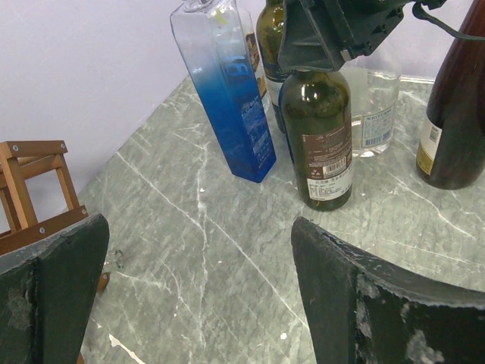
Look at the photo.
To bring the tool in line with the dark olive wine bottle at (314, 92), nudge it right.
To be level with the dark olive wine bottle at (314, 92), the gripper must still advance 19.6 cm.
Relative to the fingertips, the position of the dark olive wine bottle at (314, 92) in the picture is higher.
